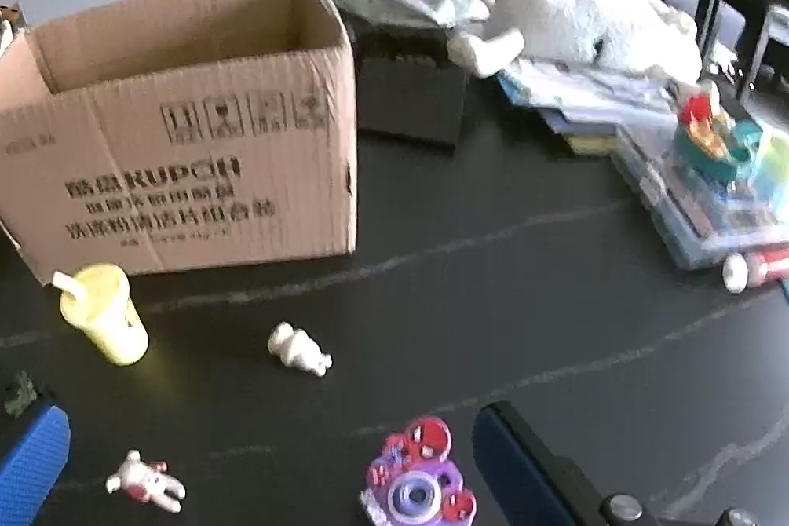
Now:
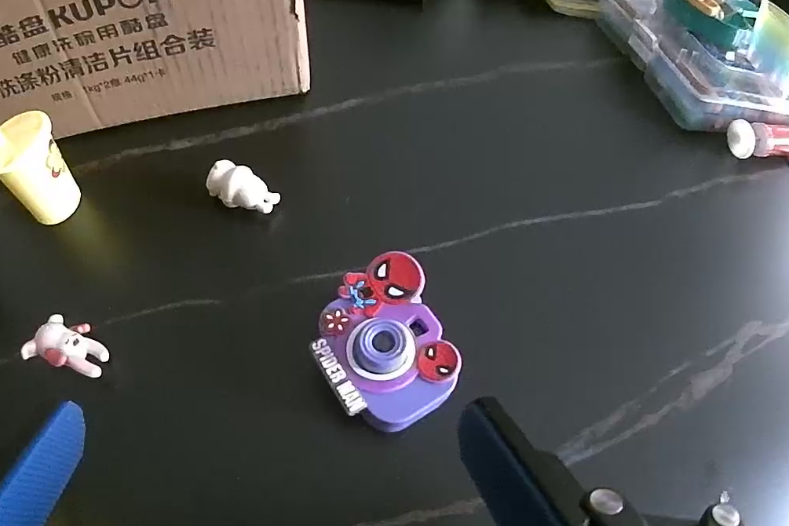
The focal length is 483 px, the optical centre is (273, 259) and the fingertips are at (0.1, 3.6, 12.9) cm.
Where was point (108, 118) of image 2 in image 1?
[171, 263]
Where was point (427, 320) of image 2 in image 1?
[451, 474]
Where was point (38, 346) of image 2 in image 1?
[122, 481]
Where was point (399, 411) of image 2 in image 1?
out of view
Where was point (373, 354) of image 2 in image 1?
[409, 504]
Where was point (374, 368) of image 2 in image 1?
[410, 514]
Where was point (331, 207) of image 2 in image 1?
[376, 369]
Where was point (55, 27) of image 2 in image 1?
[129, 187]
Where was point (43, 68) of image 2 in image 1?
[114, 219]
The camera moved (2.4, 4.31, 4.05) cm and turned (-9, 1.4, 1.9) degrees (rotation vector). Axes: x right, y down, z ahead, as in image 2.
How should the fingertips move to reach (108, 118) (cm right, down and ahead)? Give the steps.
Same point in image 1: (171, 263)
Lens distortion: too large to triangulate
Depth by eye ≈ 27.8 cm
Right of the camera ≈ -10.2 cm
Down from the camera ≈ -8.7 cm
From the fingertips = (right, down, depth) - fingertips = (-10.2, -8.7, 27.8) - (0.1, 3.6, 12.9) = (-10.3, -12.3, 14.9) cm
Would the fingertips close on that exact spot? no
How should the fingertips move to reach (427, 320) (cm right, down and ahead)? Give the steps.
Same point in image 1: (451, 474)
Lens distortion: too large to triangulate
Depth by eye ≈ 17.3 cm
Right of the camera ≈ 5.7 cm
Down from the camera ≈ 2.3 cm
From the fingertips = (right, down, depth) - fingertips = (5.7, 2.3, 17.3) - (0.1, 3.6, 12.9) = (5.6, -1.3, 4.4) cm
Would the fingertips close on that exact spot? no
